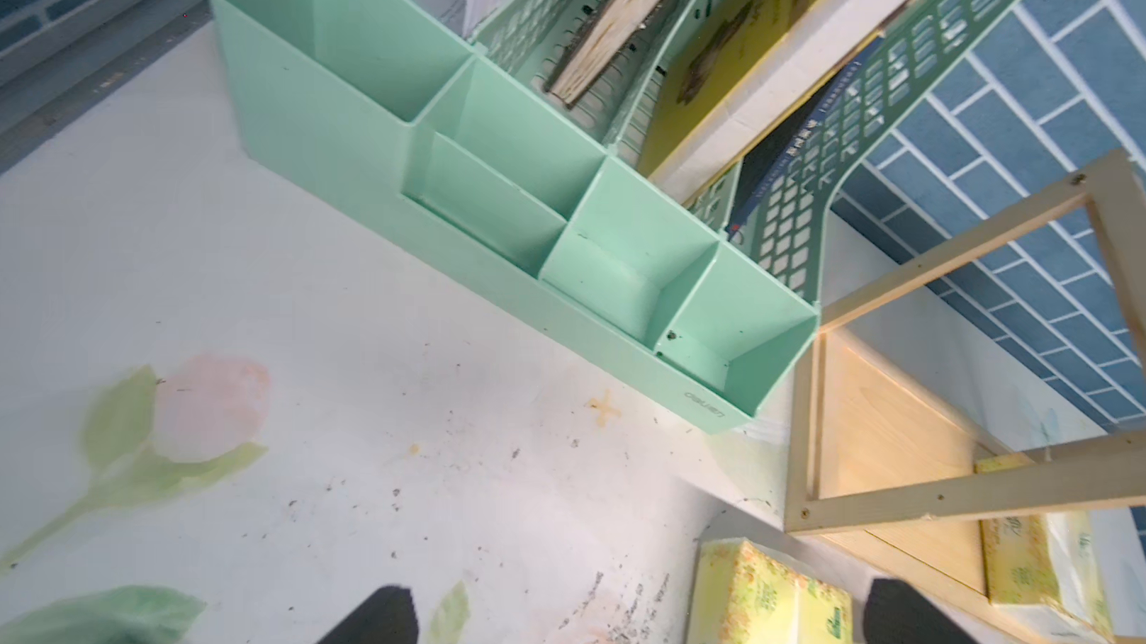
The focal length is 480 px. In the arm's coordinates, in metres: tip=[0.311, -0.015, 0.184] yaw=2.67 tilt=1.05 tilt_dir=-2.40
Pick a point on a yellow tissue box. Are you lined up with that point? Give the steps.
Yellow tissue box: at (1045, 585)
Going straight down, the gripper lands at: (446, 586)
Error right in the picture ≈ 0.426 m
Error up in the picture ≈ -0.001 m
Picture right, in the arm's axes = (cos(yaw), sin(yaw)) = (cos(2.67), sin(2.67)) = (-0.891, 0.454)
Picture up, in the arm's axes = (-sin(yaw), cos(yaw)) = (-0.454, -0.891)
Move = error right × picture right + error up × picture up = 0.426 × (-0.891, 0.454) + (-0.001) × (-0.454, -0.891) = (-0.379, 0.194) m
New position = tip + move = (0.311, -0.015) + (-0.379, 0.194) = (-0.068, 0.179) m
Length of the move = √((-0.379)² + 0.194²) = 0.426 m
Lined up (within 0.02 m)? 0.426 ≥ 0.02, so no
